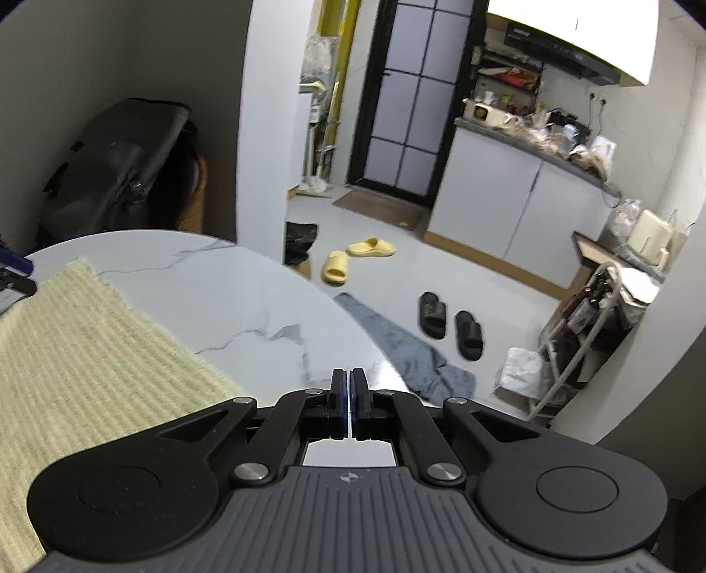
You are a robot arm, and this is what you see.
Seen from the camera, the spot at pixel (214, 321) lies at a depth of 25.9 cm.
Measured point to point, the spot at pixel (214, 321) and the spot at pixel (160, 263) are 11.3 cm apart.
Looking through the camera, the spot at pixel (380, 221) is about 208.7 cm away.
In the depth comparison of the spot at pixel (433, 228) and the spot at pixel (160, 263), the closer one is the spot at pixel (160, 263).
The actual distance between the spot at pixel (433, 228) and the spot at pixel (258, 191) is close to 128.5 cm.
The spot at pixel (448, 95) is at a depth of 179.7 cm.
